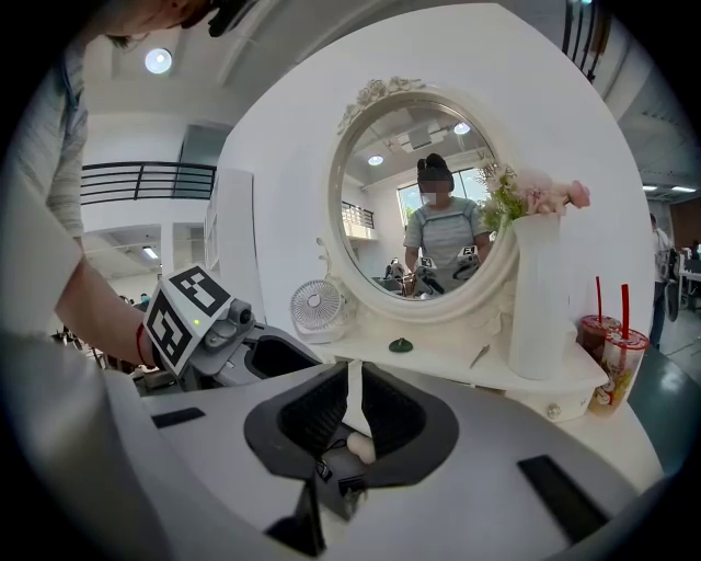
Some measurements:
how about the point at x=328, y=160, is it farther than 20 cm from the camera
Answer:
yes
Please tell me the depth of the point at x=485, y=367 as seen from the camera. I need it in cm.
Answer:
approximately 22.4 cm
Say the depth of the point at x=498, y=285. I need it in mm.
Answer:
approximately 262 mm
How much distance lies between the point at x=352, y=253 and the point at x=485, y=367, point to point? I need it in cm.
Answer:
approximately 45.7 cm
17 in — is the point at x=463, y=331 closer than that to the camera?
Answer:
yes
